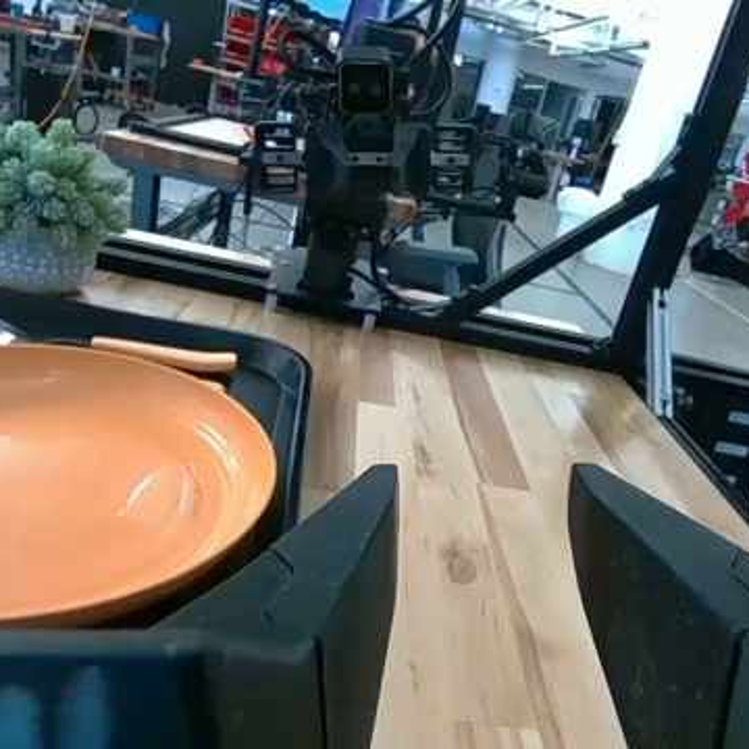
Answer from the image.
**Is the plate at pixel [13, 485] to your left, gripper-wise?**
yes

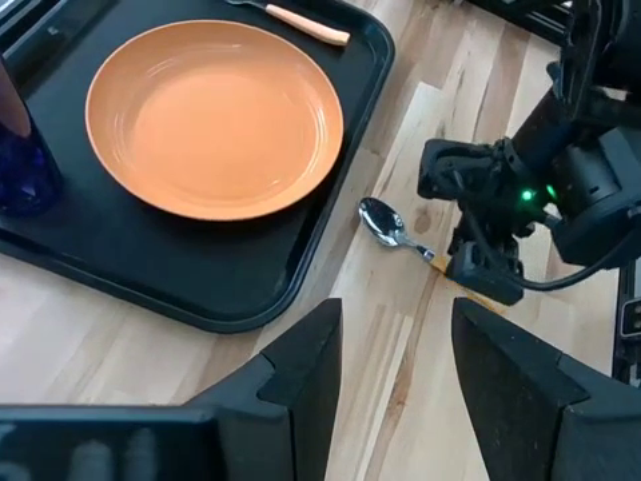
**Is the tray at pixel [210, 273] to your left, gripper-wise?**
yes

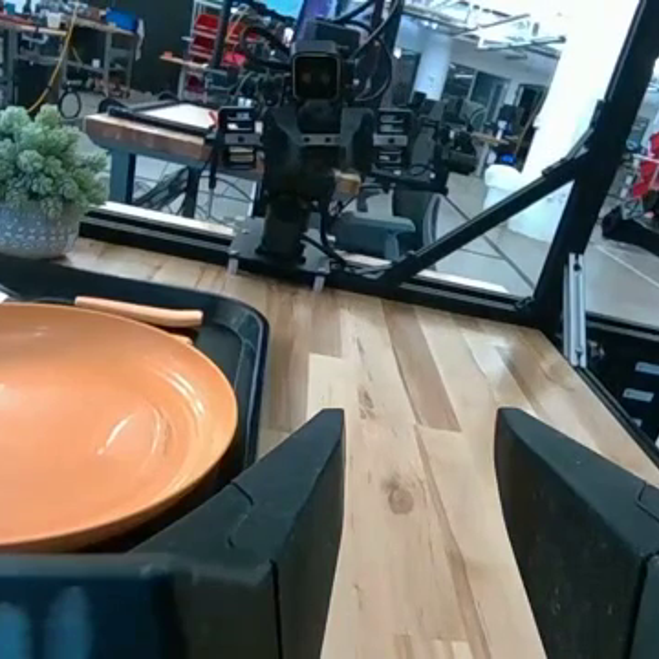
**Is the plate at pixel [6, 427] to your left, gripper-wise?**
yes

